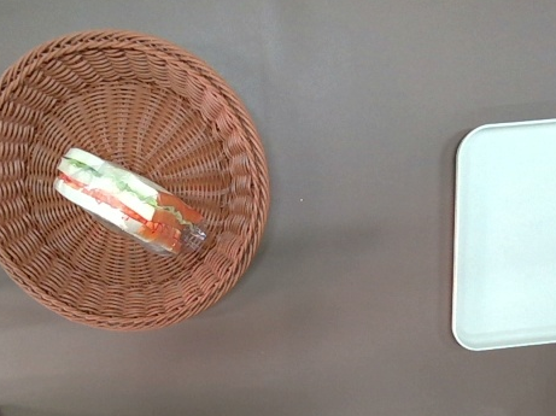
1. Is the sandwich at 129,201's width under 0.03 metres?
no
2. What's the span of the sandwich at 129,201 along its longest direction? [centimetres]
around 16.4 centimetres
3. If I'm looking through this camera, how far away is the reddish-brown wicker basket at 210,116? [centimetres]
Its depth is about 47.9 centimetres.
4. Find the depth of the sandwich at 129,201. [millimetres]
410 millimetres or so.
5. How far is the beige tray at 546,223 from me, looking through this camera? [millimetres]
Somewhere near 537 millimetres.
